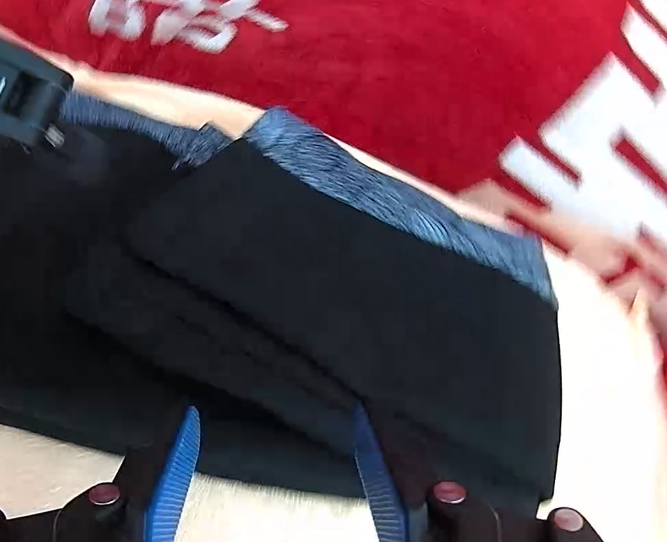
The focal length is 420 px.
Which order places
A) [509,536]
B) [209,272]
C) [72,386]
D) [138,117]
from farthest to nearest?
1. [138,117]
2. [209,272]
3. [72,386]
4. [509,536]

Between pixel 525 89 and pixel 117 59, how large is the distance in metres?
0.32

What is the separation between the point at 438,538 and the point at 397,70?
281mm

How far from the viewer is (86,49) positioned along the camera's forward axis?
11.22 inches

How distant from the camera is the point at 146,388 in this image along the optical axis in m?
0.14

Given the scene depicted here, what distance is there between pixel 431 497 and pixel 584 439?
0.18 metres

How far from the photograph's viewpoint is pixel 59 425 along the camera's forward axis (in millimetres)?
121

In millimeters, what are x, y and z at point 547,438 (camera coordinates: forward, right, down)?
(179, 110, 80)

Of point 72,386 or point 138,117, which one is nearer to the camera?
point 72,386

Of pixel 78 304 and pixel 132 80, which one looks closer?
pixel 78 304

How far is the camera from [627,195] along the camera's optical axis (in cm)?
28.5

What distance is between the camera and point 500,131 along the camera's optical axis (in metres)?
0.28

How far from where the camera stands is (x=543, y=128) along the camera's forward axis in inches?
10.72

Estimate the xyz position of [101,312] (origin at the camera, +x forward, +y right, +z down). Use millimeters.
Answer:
(151, -93, 16)

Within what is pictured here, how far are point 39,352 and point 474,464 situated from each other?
0.18 metres

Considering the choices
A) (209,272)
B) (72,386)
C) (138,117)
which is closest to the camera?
(72,386)

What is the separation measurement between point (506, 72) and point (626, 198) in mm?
148

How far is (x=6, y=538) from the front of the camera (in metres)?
0.05

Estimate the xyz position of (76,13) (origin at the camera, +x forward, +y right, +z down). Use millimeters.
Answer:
(265, -210, -233)

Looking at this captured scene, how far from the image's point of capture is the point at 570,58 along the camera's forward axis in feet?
0.77

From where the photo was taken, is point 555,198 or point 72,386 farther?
point 555,198

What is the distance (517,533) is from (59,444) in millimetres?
148

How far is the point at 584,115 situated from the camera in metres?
0.26
